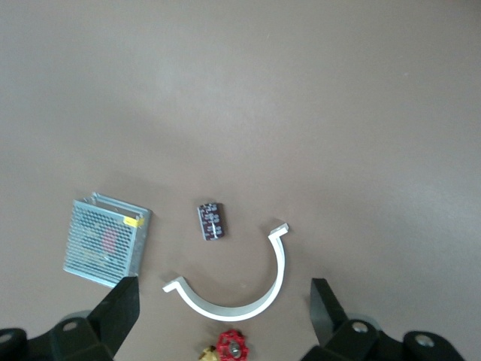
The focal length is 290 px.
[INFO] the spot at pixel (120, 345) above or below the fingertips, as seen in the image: below
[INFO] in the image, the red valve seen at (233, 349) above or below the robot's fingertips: below
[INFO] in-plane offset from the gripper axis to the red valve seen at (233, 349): left: 0.3 centimeters and down: 18.9 centimeters
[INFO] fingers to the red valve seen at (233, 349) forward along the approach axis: 22.3 centimeters
